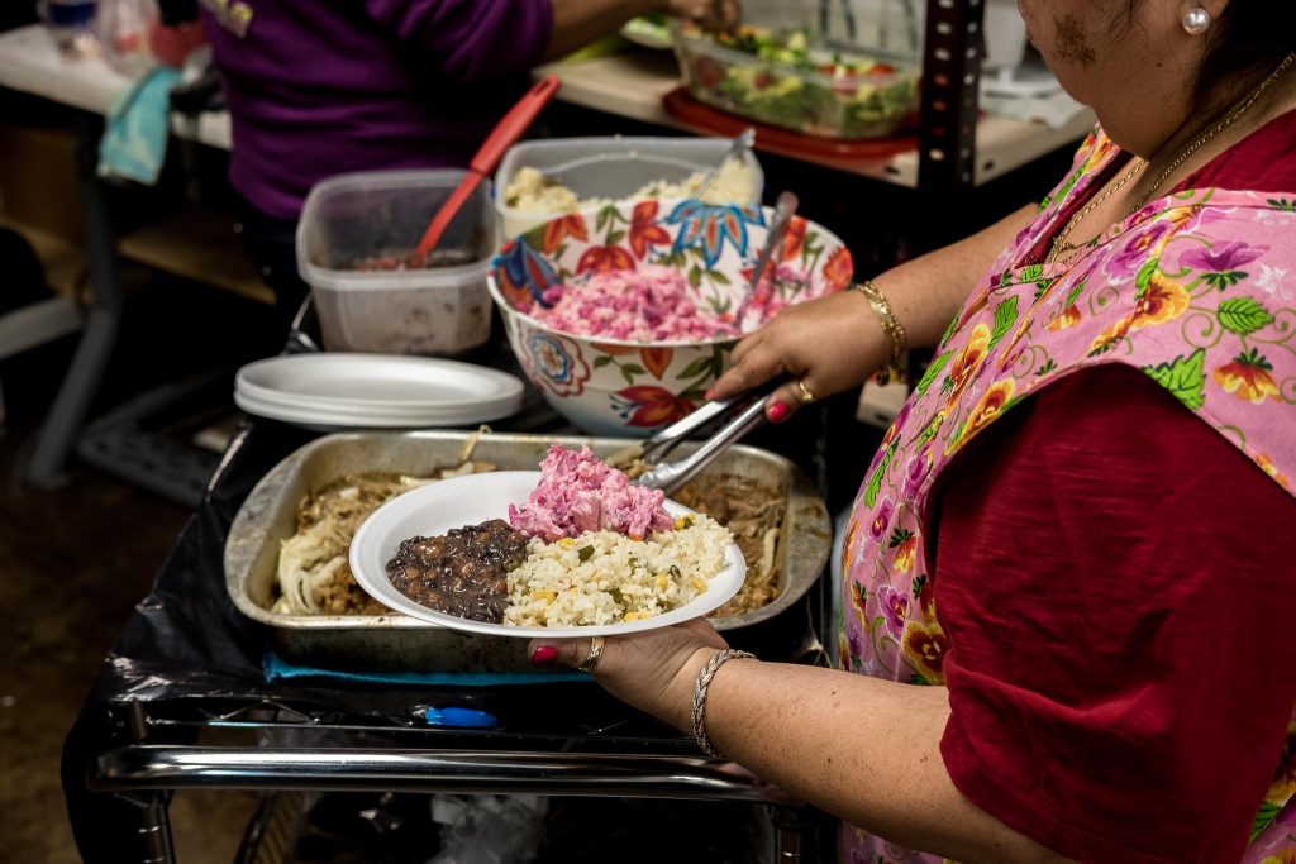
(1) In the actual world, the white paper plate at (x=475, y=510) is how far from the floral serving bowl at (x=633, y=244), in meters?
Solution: ~0.38 m
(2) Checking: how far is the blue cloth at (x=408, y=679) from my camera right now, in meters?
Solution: ~1.29 m
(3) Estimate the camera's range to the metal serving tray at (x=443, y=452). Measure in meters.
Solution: ~1.47 m
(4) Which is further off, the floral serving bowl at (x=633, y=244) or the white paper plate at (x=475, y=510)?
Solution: the floral serving bowl
